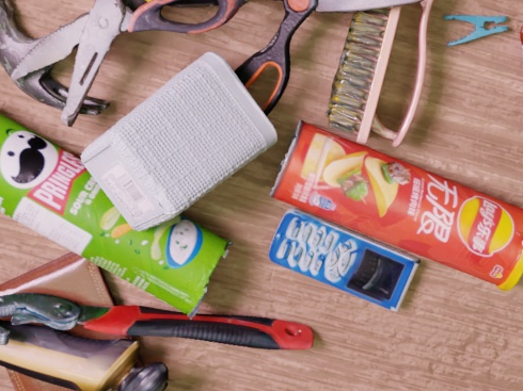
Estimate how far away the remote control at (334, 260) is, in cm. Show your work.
Edges: (275, 231), (409, 286)
Physical size parallel to the image plane ≈ 12.4 cm
Size in the image = √((409 - 275)² + (286 - 231)²) = 145 px
Focal length ≈ 980 px
Distance = focal length × physical size / size in the image = 980 × 12.4 / 145 = 83.8 cm
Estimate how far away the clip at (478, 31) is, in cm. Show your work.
Edges: (447, 44), (507, 17)
Physical size parallel to the image plane ≈ 5.7 cm
Size in the image = √((507 - 447)² + (44 - 17)²) = 66 px
Distance = focal length × physical size / size in the image = 980 × 5.7 / 66 = 84.6 cm
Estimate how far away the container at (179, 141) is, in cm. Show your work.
Edges: (107, 196), (248, 90)
Physical size parallel to the image plane ≈ 13.7 cm
Size in the image = √((248 - 107)² + (196 - 90)²) = 176 px
Distance = focal length × physical size / size in the image = 980 × 13.7 / 176 = 76.3 cm
